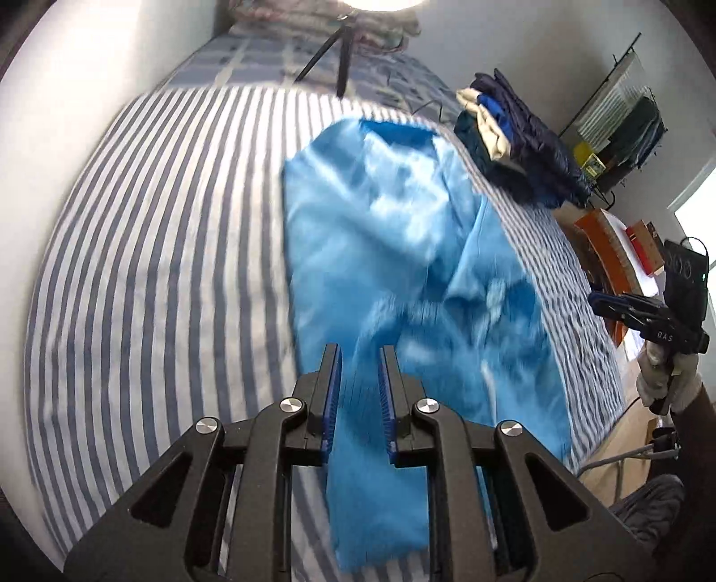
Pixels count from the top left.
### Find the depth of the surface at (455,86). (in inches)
53 inches

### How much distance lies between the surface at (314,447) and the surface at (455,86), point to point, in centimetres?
192 centimetres

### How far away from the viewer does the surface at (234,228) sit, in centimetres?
25 centimetres

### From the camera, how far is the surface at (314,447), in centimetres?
6 centimetres

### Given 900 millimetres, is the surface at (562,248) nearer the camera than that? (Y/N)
Y

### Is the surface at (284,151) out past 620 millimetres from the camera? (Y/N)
N

